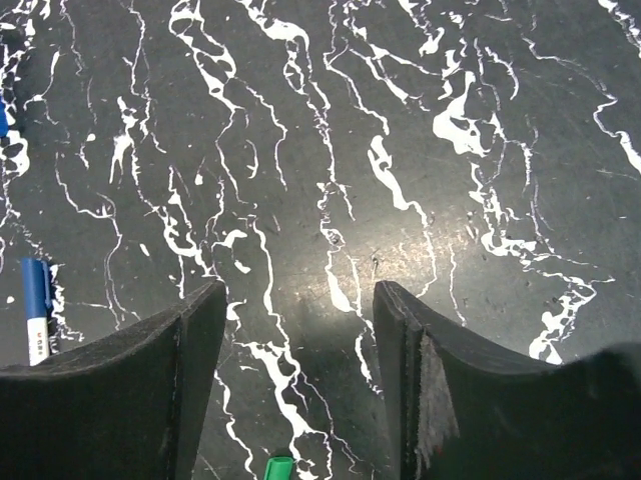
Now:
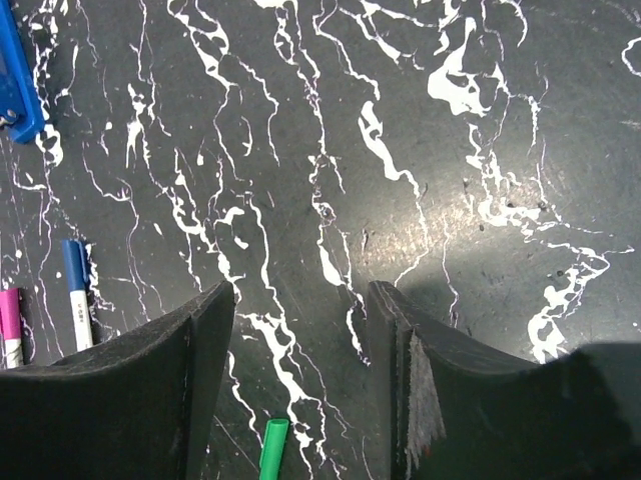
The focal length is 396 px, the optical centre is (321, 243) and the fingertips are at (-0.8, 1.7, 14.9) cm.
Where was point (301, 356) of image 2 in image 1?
[307, 386]
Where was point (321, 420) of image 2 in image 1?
[327, 455]
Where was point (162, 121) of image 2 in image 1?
[157, 137]
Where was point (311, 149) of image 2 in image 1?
[321, 176]
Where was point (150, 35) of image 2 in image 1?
[148, 51]
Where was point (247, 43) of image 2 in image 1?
[256, 70]
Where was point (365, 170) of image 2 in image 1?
[374, 199]
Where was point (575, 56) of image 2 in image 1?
[557, 113]
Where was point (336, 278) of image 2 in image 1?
[344, 304]
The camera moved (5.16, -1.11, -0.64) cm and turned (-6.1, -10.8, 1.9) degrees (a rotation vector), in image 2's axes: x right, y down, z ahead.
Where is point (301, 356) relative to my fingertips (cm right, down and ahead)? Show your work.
In image 1: (307, 386)
Lens distortion: small
Without the rotation = (307, 386) rotated by (6.1, 10.8, -1.9) degrees = (385, 340)
Disparity in x = 385 - 301 = 84 px
Pixels from centre = 385 - 321 = 64 px
Depth = (focal length * move right - pixels from centre * move ahead) / disparity = (396 * 5.16 - 64 * (-0.64)) / 84 = (2043.36 - (-40.96)) / 84 = 2084.32 / 84 = 24.8 cm
Right of the camera = (x - centre x) * depth / focal length = (301 - 321) * 24.8 / 396 = -1.3 cm
Down from the camera = (y - centre y) * depth / focal length = (356 - 243) * 24.8 / 396 = 7.1 cm
From the fingertips = (right, down, depth) - fingertips = (-1.3, 7.1, 24.8) - (-0.8, 1.7, 14.9) = (-0.5, 5.4, 9.9) cm
Would the fingertips close on that exact spot? no
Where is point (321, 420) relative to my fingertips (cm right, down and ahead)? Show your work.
In image 1: (327, 455)
Lens distortion: small
Without the rotation = (327, 455) rotated by (6.1, 10.8, -1.9) degrees = (407, 406)
Disparity in x = 407 - 321 = 86 px
Pixels from centre = 407 - 321 = 86 px
Depth = (focal length * move right - pixels from centre * move ahead) / disparity = (396 * 5.16 - 86 * (-0.64)) / 86 = (2043.36 - (-55.04)) / 86 = 2098.4 / 86 = 24.4 cm
Right of the camera = (x - centre x) * depth / focal length = (321 - 321) * 24.4 / 396 = 0.0 cm
Down from the camera = (y - centre y) * depth / focal length = (420 - 243) * 24.4 / 396 = 10.9 cm
From the fingertips = (right, down, depth) - fingertips = (0.0, 10.9, 24.4) - (-0.8, 1.7, 14.9) = (0.8, 9.2, 9.5) cm
Would the fingertips close on that exact spot? no
